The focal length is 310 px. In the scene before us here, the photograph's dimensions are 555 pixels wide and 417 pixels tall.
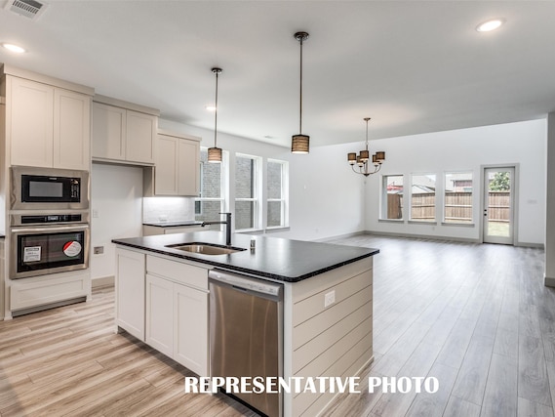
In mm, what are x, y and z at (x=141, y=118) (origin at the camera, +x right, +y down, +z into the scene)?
(-1993, -1320, 4543)

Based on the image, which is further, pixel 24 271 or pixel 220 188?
pixel 220 188

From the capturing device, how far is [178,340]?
2.30 m

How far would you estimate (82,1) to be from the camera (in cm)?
218

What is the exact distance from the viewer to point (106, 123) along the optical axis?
418 centimetres

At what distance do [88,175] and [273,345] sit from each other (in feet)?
11.1

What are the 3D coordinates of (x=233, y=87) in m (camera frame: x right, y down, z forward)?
(-0.54, -1.48, 3.78)

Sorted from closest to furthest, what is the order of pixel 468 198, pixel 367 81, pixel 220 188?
pixel 367 81 → pixel 220 188 → pixel 468 198

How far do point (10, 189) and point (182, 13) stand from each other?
8.70 feet

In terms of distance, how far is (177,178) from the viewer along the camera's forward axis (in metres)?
5.10

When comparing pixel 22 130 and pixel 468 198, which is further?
pixel 468 198

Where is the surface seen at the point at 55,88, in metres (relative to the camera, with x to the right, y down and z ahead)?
(-2.55, -1.37, 3.55)

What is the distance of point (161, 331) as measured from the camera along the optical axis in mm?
2446

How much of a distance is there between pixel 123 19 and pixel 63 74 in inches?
63.0

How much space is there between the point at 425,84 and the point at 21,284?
5.11 metres

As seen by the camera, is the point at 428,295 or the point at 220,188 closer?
the point at 428,295

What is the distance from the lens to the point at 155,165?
4.74m

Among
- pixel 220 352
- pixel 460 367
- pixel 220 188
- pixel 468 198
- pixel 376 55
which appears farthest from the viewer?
pixel 468 198

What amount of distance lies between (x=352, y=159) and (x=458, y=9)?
3813 millimetres

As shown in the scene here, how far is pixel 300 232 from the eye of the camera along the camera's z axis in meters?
8.40

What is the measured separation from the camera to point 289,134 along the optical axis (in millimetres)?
6310

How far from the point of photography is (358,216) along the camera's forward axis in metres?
11.1

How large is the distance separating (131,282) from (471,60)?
151 inches
